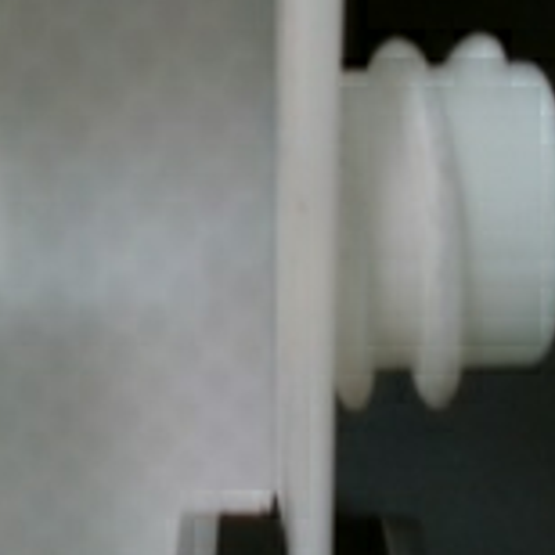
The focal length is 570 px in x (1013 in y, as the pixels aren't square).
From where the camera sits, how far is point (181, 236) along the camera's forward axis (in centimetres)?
10.1

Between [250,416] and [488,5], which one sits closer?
[488,5]

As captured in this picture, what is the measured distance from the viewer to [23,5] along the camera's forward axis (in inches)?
3.79

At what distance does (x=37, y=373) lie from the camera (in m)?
0.103

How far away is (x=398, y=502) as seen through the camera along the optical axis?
0.371 ft

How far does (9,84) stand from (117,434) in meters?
0.040

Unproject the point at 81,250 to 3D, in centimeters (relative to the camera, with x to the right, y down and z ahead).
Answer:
(-3.5, -0.3, 10.2)

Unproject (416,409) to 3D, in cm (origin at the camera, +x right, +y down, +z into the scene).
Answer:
(2.6, 1.4, 10.8)

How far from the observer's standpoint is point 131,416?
0.105m

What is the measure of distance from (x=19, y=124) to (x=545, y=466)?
0.105m

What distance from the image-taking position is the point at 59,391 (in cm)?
10.3

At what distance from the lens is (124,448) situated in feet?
0.347

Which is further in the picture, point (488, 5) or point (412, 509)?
point (412, 509)

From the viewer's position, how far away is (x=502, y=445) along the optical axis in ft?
0.364

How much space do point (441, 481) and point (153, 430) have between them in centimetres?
5.6

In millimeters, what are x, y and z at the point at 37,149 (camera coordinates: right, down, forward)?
(-43, -13, 101)

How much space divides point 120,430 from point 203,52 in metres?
0.042

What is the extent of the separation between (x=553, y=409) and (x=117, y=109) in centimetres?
8.7

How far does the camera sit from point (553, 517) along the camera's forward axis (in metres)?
0.115
